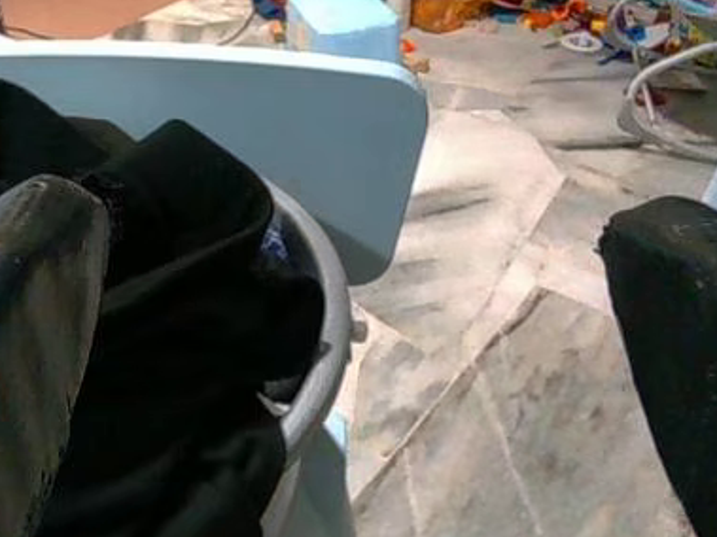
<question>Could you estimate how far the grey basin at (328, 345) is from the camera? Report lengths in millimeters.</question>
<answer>Close to 414 millimeters.</answer>
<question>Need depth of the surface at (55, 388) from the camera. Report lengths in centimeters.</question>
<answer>It's 8.3 centimeters away.</answer>
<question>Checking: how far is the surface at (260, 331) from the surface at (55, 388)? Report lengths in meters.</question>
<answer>Estimated: 0.298 meters.</answer>
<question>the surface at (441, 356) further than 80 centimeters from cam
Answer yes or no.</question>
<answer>Yes</answer>
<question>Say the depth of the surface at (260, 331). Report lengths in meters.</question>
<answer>The depth is 0.380 meters.</answer>
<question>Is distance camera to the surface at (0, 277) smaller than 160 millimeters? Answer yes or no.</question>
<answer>Yes</answer>
